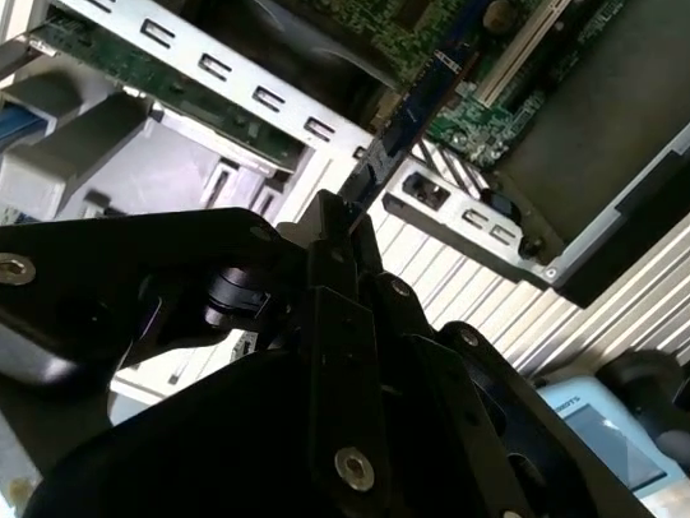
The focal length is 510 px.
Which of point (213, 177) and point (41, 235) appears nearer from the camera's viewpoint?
point (41, 235)

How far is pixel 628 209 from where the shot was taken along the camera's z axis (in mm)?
218

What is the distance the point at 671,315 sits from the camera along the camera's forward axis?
0.464m

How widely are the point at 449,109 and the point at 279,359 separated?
0.298 m

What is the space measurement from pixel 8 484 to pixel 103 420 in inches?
0.51

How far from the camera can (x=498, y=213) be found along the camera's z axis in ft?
0.694

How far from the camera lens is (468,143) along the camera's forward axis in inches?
14.19

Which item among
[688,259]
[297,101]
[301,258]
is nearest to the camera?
[301,258]

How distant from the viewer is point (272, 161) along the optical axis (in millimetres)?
294

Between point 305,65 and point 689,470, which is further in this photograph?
point 689,470

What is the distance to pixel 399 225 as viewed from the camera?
1.329 feet

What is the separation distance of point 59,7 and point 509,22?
10.65 inches

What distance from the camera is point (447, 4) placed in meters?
0.311

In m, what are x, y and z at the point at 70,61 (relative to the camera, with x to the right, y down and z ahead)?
(-0.184, -0.132, 0.324)

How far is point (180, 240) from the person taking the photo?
0.095m

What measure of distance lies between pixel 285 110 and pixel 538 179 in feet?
0.649

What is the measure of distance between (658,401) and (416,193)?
40.2cm

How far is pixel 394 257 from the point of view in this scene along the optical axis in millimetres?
421

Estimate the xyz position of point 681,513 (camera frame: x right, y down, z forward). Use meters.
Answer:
(0.389, 0.294, 0.609)

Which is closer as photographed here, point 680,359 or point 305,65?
point 305,65

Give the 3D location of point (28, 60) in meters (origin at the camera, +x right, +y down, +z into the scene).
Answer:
(-0.168, -0.105, 0.255)

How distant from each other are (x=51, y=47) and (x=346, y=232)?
0.718 feet

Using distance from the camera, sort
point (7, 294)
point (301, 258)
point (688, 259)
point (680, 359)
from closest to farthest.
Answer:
1. point (7, 294)
2. point (301, 258)
3. point (688, 259)
4. point (680, 359)
